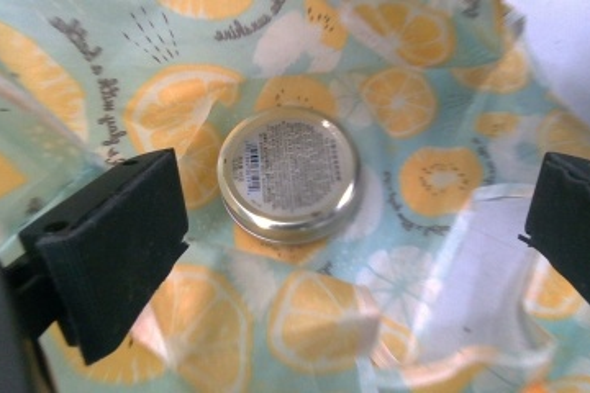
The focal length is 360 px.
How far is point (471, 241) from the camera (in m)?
0.184
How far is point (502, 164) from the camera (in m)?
0.201
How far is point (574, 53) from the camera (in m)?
0.248
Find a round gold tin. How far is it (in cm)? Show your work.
Pixel: (289, 174)
Edge pixels: (223, 194), (357, 156)
Size in pixels = √((357 - 223)² + (194 - 156)²) = 139 px
Actual size ≈ 6.8 cm
Depth = focal length · actual size / size in pixels = 360 · 6.8 / 139 = 17.6 cm
